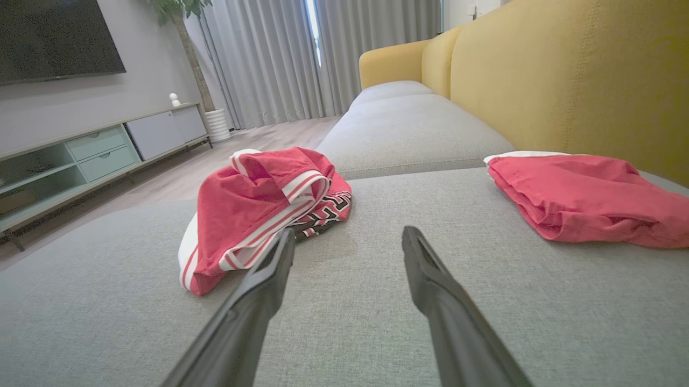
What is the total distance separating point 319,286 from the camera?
0.238 metres

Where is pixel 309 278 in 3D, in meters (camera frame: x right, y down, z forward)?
(-0.033, 0.059, 0.248)

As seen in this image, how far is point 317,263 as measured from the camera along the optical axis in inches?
10.37

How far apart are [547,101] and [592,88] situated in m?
0.080

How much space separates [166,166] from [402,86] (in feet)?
7.496

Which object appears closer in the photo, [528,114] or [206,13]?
[528,114]

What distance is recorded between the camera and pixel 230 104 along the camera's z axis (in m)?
3.770

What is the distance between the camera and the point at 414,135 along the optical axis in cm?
69.2

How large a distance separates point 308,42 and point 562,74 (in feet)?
11.415

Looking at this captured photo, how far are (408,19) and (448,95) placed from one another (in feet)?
7.131

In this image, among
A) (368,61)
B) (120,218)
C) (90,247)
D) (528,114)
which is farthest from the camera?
(368,61)

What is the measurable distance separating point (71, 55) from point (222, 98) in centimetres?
195.1

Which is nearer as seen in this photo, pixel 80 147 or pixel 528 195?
pixel 528 195

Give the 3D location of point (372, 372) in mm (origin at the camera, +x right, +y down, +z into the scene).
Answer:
(18, 103, 172)

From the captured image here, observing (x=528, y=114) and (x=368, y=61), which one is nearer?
(x=528, y=114)

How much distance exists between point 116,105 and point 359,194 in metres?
2.894

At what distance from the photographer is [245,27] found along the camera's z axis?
10.784ft

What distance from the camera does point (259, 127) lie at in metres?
3.848

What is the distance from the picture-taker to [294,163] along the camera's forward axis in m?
0.275

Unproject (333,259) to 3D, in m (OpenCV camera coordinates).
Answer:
(-0.012, 0.045, 0.265)

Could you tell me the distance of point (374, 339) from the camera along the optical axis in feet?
0.622

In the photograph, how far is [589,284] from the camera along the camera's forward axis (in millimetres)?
198

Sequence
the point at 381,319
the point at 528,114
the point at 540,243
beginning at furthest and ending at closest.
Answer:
the point at 528,114 > the point at 540,243 > the point at 381,319
